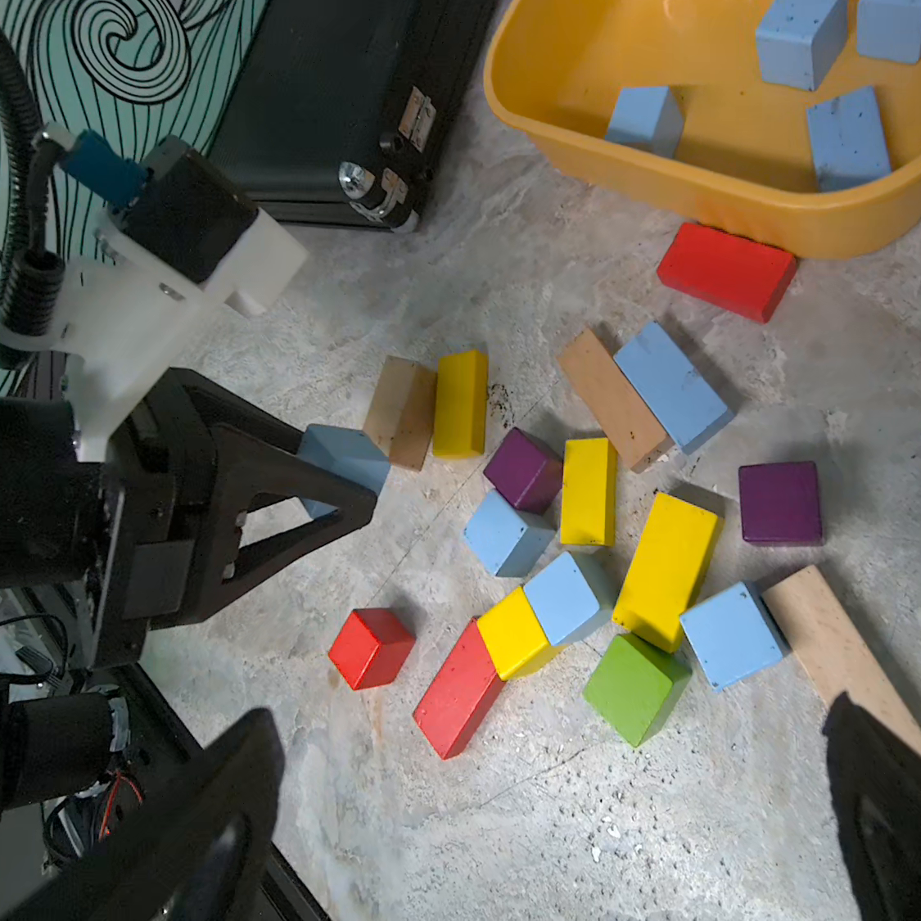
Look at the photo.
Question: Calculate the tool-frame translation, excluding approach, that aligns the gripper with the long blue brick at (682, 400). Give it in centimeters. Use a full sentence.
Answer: The alignment correction needed for the long blue brick at (682, 400) in the gripper's own frame is 6.6 centimeters right and 2.1 centimeters down.

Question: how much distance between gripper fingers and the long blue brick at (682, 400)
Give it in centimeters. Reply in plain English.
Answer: Straight-line range from the fingertips to the long blue brick at (682, 400): 19.2 centimeters.

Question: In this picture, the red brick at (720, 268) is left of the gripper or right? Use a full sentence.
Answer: Horizontally, the red brick at (720, 268) is offset from the gripper to the right.

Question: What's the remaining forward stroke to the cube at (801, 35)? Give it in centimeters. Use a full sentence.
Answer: The approach-axis offset between the TCP and the cube at (801, 35) is 24.6 centimeters.

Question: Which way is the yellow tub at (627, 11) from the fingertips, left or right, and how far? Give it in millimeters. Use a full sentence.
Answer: The horizontal offset in the image from the tool tip to the yellow tub at (627, 11) is 52 millimeters right.

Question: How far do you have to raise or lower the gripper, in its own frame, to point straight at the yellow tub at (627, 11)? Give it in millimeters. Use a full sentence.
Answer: In gripper coordinates, the vertical correction needed to align with the yellow tub at (627, 11) is 150 millimeters up.

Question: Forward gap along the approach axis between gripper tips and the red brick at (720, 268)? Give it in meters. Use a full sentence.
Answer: The remaining forward travel before the fingers are even with the red brick at (720, 268) is 0.213 meters.

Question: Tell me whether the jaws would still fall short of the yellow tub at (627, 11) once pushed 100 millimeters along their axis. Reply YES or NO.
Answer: YES

